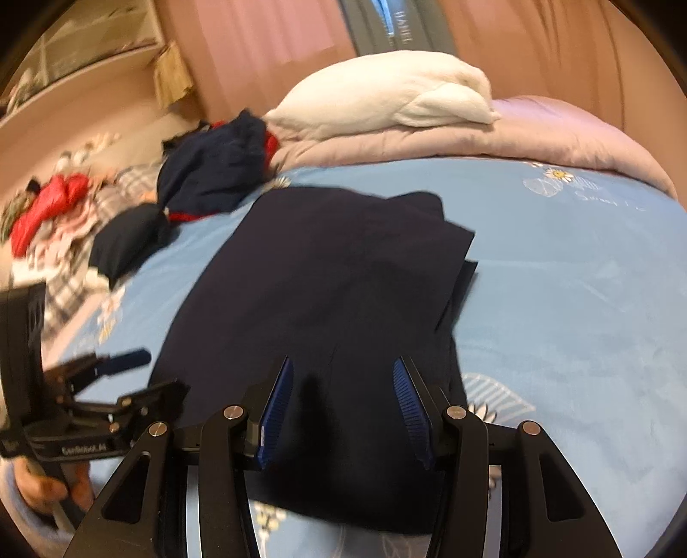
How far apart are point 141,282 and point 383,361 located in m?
0.533

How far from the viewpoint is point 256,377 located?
160 millimetres

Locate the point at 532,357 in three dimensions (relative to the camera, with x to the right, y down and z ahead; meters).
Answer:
(0.133, 0.043, 0.149)

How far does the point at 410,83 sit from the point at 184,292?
0.558 m

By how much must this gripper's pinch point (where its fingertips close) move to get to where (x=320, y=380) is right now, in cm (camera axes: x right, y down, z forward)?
(-1.5, 1.2, 1.9)

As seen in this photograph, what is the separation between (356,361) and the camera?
0.504ft

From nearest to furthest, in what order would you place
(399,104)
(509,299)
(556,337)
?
(556,337) → (509,299) → (399,104)

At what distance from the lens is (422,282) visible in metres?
0.177

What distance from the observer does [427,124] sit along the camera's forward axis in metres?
0.427

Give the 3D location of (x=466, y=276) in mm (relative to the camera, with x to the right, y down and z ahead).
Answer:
(100, -17, 199)

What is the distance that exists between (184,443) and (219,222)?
0.535 m

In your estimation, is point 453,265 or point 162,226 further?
point 162,226

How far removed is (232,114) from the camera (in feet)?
3.564

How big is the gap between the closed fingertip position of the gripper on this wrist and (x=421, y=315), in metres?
0.064

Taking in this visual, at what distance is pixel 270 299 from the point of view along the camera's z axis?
0.646ft

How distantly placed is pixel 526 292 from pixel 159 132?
5.382 ft

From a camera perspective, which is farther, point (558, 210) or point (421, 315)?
point (558, 210)

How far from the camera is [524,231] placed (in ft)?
0.794

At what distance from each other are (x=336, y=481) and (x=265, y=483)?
41 millimetres

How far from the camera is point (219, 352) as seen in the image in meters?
0.181

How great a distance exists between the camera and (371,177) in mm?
445

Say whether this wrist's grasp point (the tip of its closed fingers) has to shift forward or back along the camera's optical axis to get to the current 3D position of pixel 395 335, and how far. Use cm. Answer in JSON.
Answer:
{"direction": "forward", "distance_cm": 3.1}

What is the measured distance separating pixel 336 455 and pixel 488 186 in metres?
0.397

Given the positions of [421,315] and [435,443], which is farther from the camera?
[421,315]

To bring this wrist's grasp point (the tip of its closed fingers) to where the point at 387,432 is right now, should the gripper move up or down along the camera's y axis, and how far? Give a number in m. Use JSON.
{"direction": "down", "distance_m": 0.035}

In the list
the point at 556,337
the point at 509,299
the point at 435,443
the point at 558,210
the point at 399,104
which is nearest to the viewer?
the point at 435,443

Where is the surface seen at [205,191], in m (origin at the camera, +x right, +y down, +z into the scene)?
(-0.326, -0.247, 0.526)
